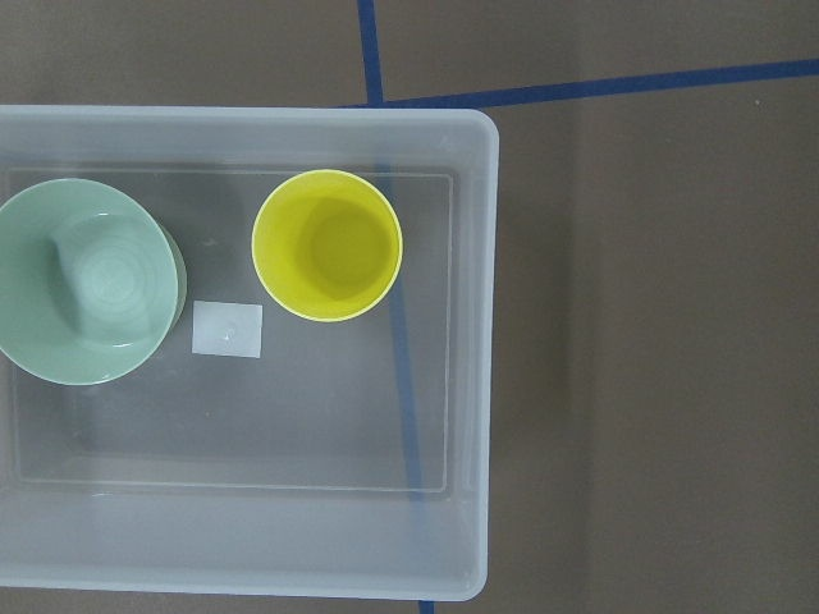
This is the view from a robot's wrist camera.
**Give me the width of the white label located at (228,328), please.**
4.6 centimetres

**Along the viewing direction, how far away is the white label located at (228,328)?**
39.2 centimetres

